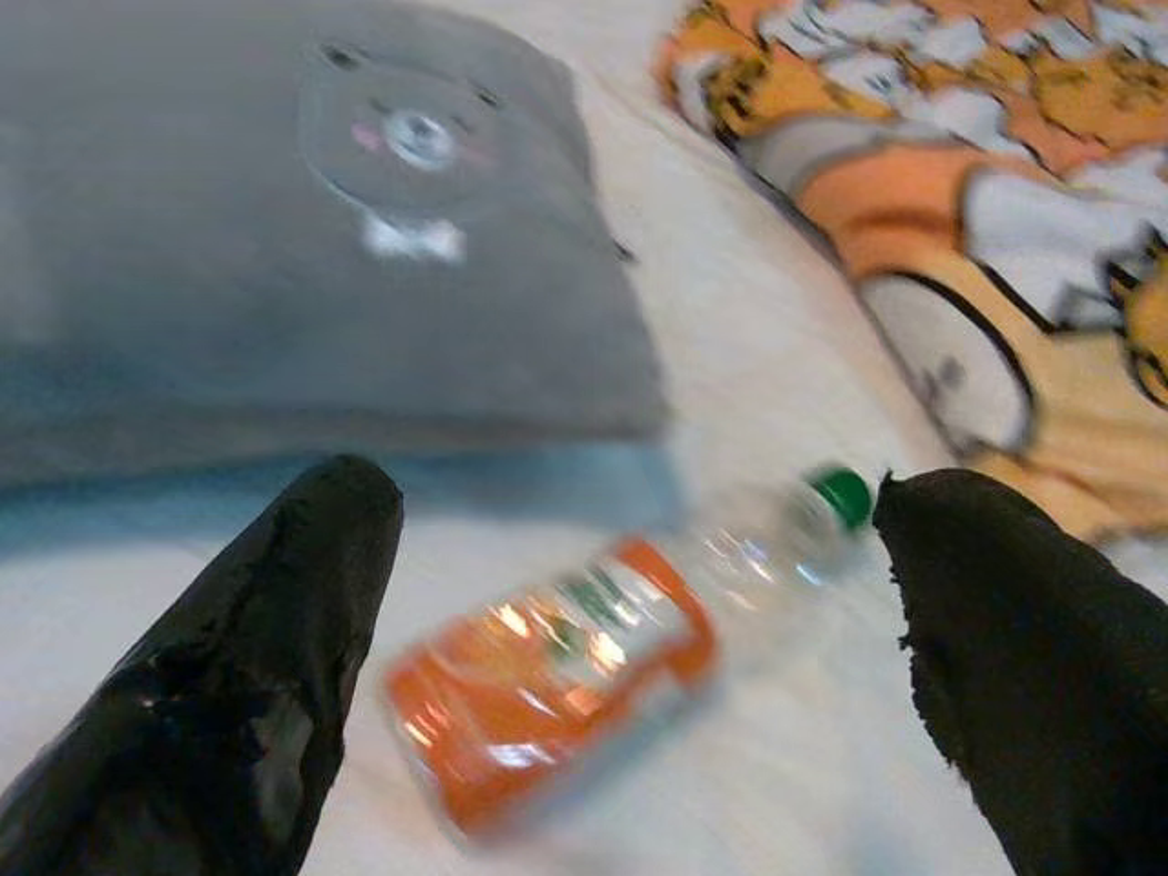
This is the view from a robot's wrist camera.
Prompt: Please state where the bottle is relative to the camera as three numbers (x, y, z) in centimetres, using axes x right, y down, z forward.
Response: (-1.8, 7.5, 21.8)

